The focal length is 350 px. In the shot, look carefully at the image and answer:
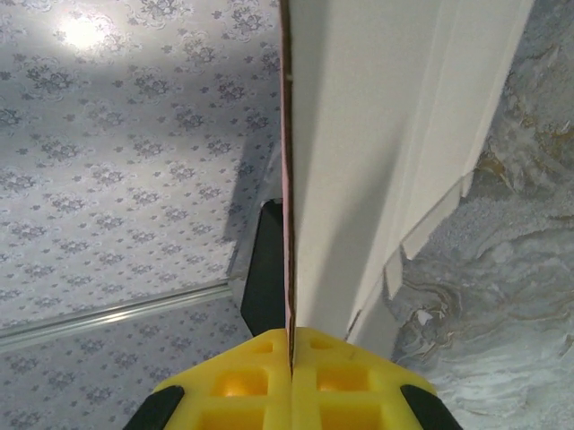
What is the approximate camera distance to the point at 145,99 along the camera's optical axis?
539mm

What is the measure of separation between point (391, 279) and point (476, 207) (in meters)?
0.16

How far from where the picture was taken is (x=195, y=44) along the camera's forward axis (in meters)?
0.51

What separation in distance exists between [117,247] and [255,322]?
334 mm

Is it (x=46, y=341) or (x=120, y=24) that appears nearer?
(x=120, y=24)

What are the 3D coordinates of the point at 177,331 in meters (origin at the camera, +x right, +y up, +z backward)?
(-0.290, -0.304, -0.910)

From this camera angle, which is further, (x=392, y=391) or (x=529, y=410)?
(x=529, y=410)

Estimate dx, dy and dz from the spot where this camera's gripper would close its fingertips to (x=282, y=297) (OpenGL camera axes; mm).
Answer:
(-12, -105, -503)

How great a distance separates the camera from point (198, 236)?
2.733 ft

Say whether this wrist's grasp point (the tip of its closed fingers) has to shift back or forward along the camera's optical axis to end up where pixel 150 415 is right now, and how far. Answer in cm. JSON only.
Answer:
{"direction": "back", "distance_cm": 3.7}

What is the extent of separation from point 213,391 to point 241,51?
1.868 feet

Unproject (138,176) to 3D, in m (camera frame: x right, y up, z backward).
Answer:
(-0.273, 0.070, -0.637)

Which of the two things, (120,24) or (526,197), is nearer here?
(526,197)

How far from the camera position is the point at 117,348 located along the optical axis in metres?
0.84

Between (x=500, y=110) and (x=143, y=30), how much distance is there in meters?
0.45

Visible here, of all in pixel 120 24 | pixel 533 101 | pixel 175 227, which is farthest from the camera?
pixel 175 227

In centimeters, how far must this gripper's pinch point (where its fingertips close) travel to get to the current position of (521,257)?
32.1

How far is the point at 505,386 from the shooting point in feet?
1.16

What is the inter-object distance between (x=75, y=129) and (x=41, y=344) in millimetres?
564

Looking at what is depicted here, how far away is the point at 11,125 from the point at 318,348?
582 millimetres

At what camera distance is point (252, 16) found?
51.8cm

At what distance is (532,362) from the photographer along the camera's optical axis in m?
0.33

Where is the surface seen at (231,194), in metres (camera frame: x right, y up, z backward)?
(-0.125, 0.046, -0.781)

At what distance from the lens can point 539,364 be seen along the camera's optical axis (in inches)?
12.79

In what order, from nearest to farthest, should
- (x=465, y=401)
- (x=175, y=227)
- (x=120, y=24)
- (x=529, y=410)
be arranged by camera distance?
(x=529, y=410) → (x=465, y=401) → (x=120, y=24) → (x=175, y=227)

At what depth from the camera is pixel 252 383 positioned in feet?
0.24

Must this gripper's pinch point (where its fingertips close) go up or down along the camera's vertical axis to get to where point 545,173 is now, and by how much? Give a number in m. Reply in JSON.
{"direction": "up", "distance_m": 0.072}
